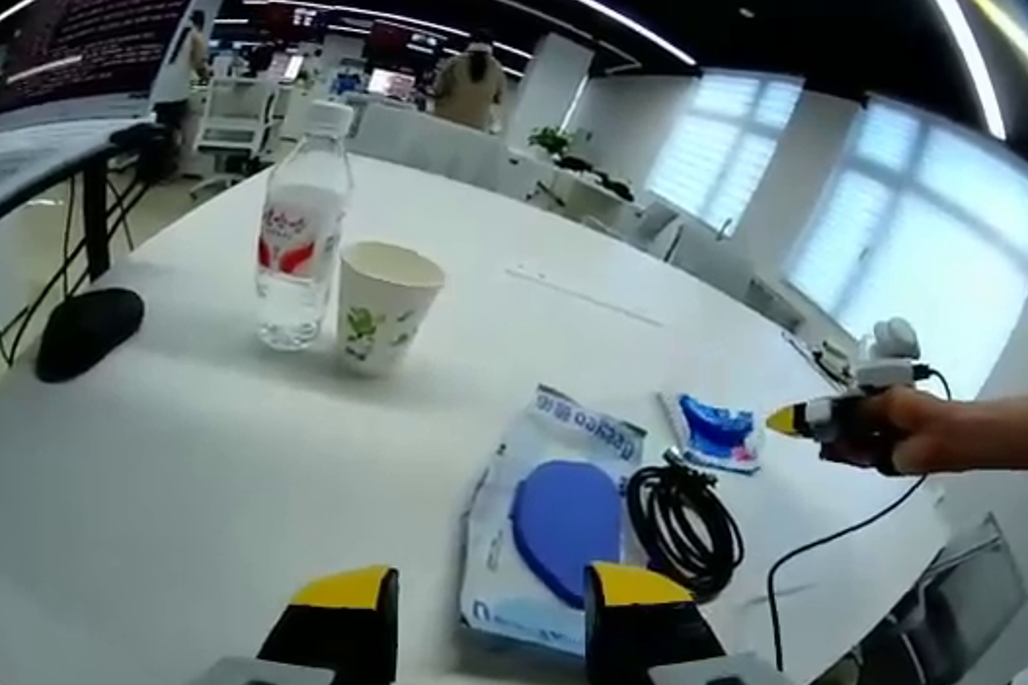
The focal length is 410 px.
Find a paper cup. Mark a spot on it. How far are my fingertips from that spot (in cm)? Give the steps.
Where the fingertips would meet: pixel (484, 547), depth ≈ 12.4 cm
Paper cup: pixel (391, 283), depth ≈ 23.9 cm
Ahead = object depth - fingertip depth = 23.9 - 12.4 = 11.5 cm
Right of the fingertips ≈ -5.8 cm
Down from the fingertips ≈ -11.4 cm
Total distance = √(ahead² + right² + down²) = √(11.5² + (-5.8)² + (-11.4)²) = 17.2 cm
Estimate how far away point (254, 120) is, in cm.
202.8
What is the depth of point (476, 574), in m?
0.185
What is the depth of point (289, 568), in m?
0.162
